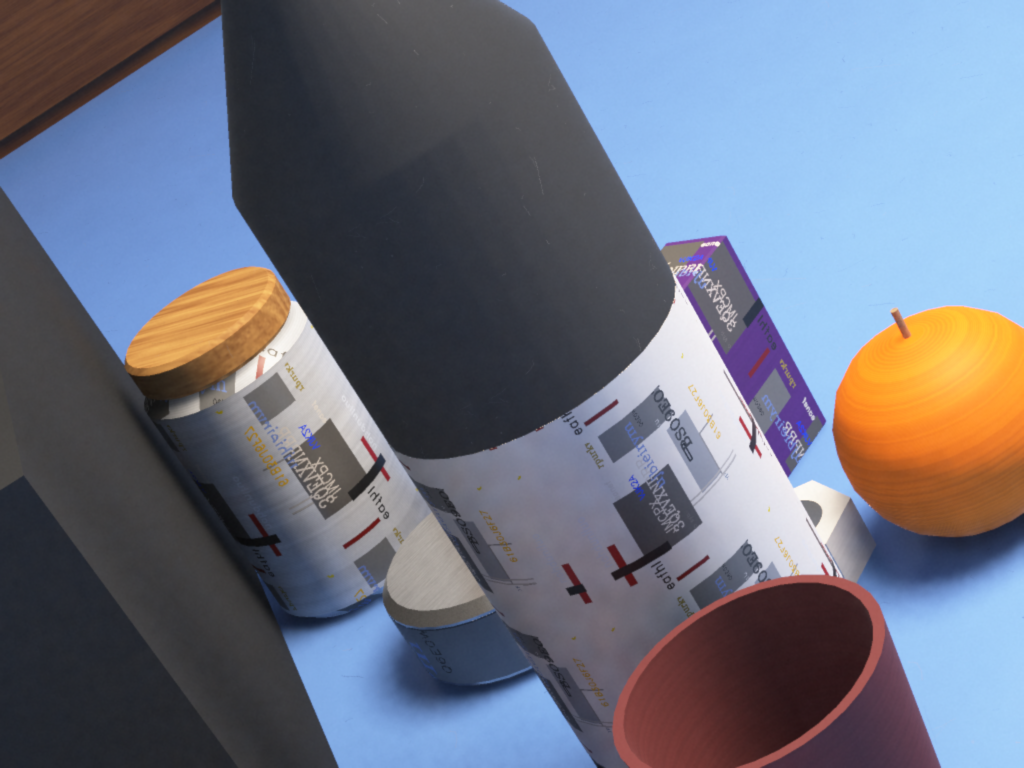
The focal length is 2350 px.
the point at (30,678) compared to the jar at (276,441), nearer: The point at (30,678)
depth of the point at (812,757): 537 millimetres
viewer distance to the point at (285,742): 708 millimetres
